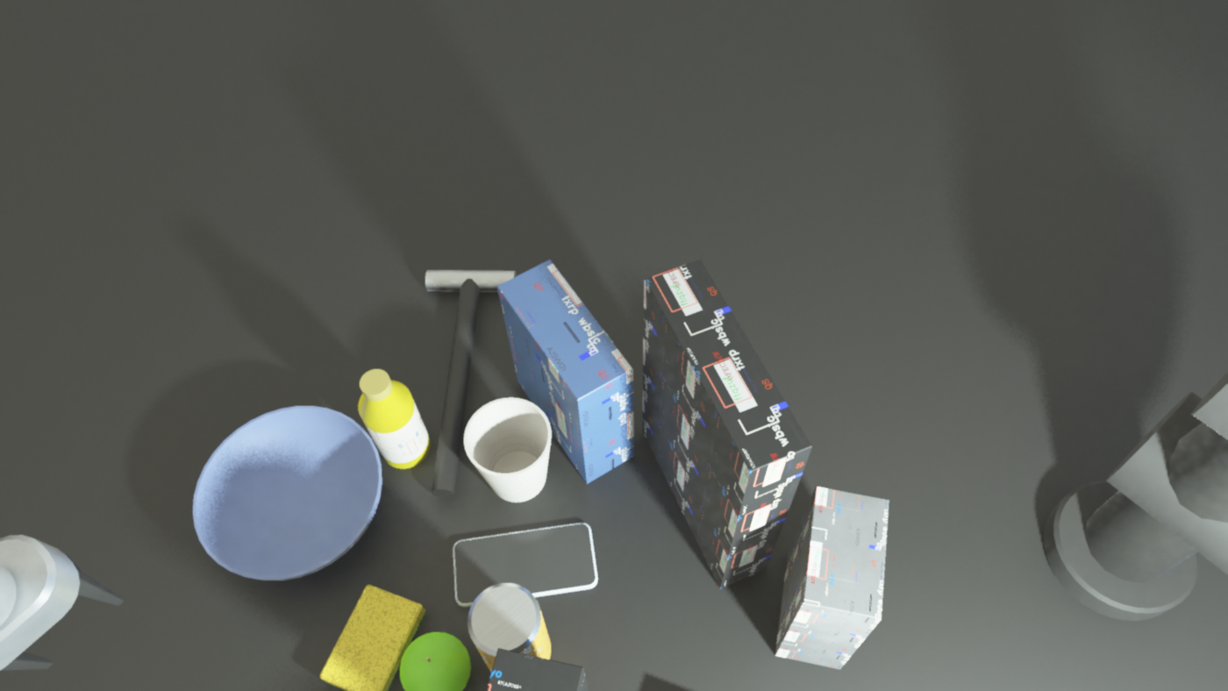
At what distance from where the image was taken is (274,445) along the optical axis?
1.032 metres

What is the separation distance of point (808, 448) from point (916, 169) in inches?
26.78

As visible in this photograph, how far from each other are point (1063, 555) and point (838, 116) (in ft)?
2.211

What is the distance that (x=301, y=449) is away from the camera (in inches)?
40.86

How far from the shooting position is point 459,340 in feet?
3.592

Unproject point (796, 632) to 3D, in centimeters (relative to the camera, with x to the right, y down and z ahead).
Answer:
(16.7, 26.2, 83.9)

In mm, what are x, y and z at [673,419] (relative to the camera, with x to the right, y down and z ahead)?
(57, 72, 889)

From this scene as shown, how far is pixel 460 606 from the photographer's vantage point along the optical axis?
0.951m

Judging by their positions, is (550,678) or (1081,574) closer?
(550,678)

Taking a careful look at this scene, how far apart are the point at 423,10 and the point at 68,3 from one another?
22.65 inches

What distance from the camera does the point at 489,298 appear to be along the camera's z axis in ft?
3.797

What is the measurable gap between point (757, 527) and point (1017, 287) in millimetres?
545

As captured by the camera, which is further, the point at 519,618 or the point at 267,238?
the point at 267,238

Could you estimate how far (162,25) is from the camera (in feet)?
4.745

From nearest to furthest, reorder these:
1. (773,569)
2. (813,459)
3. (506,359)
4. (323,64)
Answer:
(773,569) → (813,459) → (506,359) → (323,64)

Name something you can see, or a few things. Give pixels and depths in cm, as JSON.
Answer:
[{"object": "cup", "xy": [510, 447], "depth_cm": 103.2}, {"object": "phone", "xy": [526, 561], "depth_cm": 96.8}]

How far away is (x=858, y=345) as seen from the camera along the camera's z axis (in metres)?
1.110

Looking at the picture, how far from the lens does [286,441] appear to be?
3.395 feet
